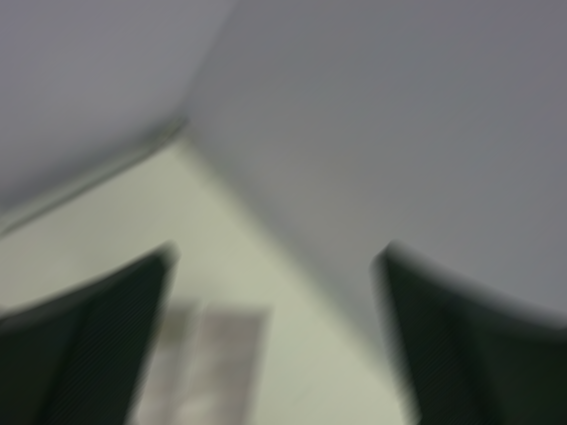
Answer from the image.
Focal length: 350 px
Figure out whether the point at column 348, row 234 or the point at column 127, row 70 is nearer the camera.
point at column 127, row 70
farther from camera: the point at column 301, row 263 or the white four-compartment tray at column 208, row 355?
point at column 301, row 263
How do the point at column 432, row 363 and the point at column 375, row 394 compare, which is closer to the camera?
point at column 432, row 363
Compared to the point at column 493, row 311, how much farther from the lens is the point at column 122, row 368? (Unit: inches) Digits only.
1.0
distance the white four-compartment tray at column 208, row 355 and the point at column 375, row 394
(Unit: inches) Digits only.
14.7
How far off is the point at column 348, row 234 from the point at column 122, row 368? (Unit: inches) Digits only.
21.2
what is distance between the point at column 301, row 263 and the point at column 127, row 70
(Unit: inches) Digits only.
16.8
